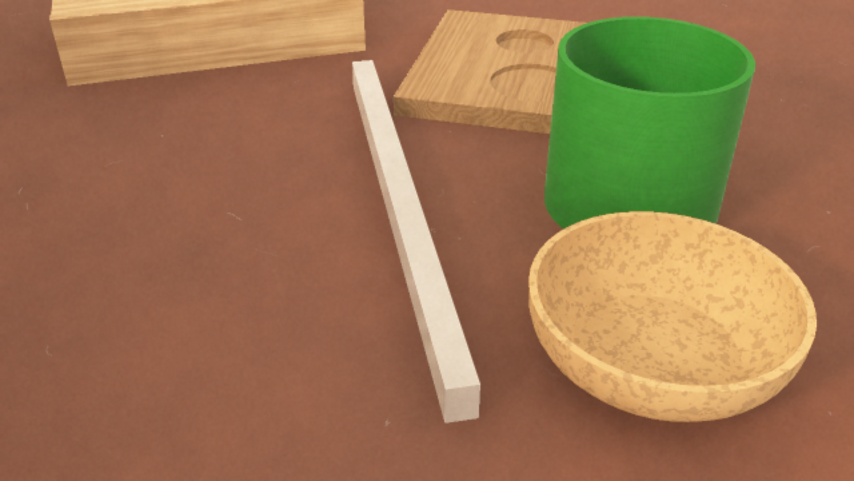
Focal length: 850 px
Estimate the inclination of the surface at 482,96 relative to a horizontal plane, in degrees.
0
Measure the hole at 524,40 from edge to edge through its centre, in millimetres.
36
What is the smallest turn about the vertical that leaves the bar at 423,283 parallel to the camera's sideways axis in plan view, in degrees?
79
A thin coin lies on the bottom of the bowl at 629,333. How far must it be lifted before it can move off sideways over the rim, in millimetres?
29
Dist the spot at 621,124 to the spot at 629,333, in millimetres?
84
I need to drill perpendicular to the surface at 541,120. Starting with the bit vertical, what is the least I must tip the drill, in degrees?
89
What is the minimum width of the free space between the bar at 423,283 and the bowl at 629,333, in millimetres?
25
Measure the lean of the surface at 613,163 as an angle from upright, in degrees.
0
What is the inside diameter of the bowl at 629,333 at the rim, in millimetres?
94
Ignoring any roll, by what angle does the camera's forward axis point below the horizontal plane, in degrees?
36
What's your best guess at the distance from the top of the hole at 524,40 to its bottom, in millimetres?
6
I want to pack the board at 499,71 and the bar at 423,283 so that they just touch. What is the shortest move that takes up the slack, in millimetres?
6
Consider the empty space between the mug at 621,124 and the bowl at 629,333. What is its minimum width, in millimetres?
15
